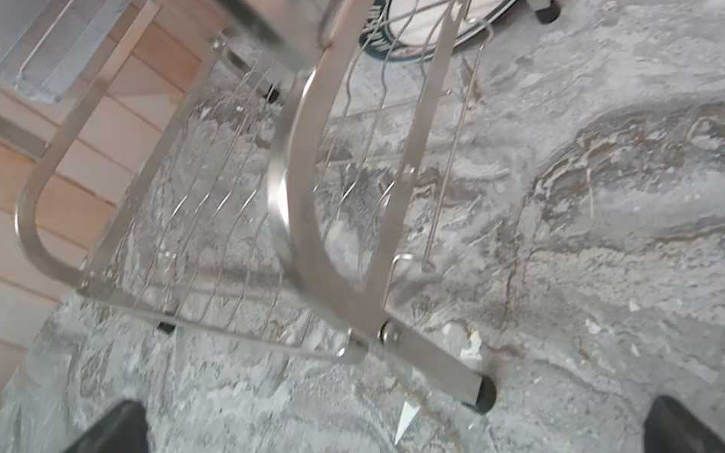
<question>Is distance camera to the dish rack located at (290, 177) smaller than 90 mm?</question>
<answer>No.</answer>
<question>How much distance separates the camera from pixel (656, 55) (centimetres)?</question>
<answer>25.8 cm.</answer>
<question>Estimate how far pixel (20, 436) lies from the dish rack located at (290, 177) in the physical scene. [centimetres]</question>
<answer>54.1 cm.</answer>
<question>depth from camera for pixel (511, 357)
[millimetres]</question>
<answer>251 mm.</answer>
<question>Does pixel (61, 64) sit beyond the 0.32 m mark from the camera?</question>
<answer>Yes.</answer>
